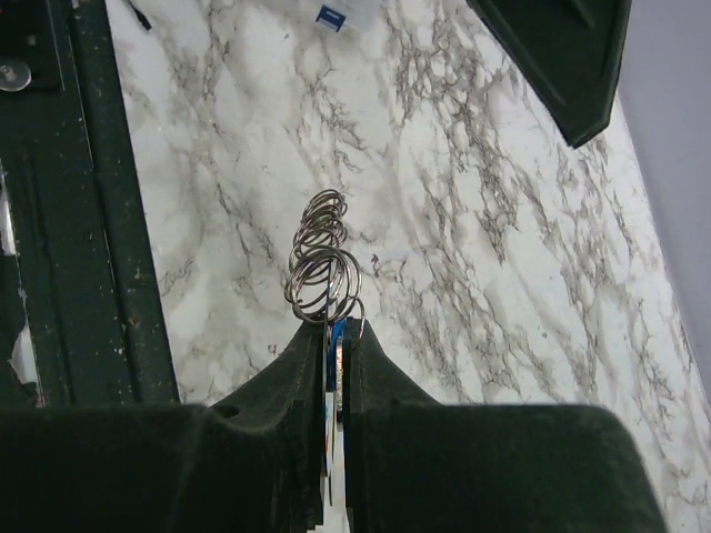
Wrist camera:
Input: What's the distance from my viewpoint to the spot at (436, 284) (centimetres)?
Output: 48.3 cm
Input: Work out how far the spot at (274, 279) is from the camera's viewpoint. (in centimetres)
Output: 40.9 cm
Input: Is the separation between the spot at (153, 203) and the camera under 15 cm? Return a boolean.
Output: False
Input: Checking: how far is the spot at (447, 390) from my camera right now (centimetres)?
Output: 46.5 cm
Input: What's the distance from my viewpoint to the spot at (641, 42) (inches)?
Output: 25.9 in
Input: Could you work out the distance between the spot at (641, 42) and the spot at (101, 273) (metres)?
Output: 0.794 m
